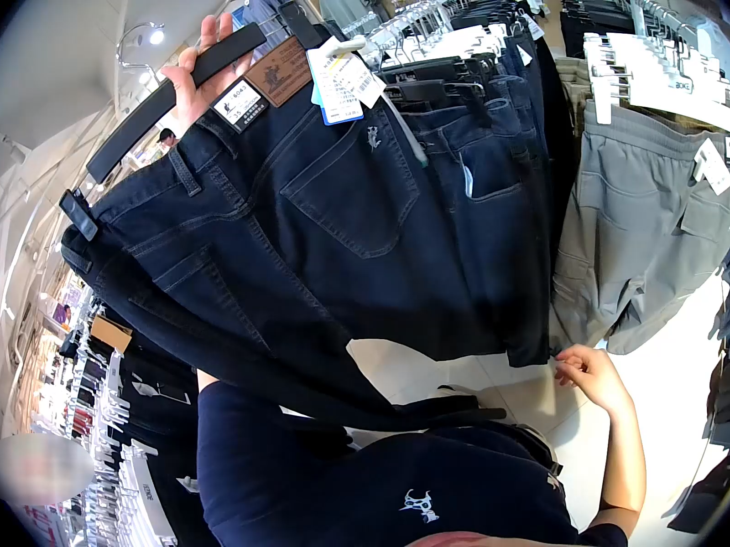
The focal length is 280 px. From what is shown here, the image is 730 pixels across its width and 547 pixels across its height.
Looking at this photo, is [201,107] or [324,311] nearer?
[201,107]

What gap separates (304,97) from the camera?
0.239m

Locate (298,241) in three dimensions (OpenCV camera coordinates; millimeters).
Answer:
(-76, -36, 316)

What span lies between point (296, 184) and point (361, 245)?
0.121 meters

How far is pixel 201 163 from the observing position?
0.684 feet

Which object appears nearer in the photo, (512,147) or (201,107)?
(201,107)

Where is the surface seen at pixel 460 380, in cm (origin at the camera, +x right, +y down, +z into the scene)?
(46.2, 52.9, 124.1)

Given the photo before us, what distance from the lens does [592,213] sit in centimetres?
33.7

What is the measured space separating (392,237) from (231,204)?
0.745ft

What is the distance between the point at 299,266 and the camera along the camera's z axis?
0.332 meters

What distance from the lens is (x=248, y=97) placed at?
0.218 m

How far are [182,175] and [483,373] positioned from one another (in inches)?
53.32

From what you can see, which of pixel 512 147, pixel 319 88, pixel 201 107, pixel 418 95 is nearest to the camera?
pixel 201 107

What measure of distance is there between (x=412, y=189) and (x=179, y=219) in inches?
11.64

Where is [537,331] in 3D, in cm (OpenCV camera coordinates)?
(47.0, 16.5, 65.3)

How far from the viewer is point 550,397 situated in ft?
3.161

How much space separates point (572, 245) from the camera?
41.6 cm

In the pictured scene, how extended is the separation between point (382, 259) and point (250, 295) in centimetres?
19.3

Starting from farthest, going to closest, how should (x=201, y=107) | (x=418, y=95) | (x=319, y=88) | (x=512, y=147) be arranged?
1. (x=418, y=95)
2. (x=512, y=147)
3. (x=319, y=88)
4. (x=201, y=107)

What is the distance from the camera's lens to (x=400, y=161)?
343mm

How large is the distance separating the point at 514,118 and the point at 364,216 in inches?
8.68

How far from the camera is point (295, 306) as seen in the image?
0.334m

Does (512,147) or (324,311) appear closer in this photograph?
(512,147)
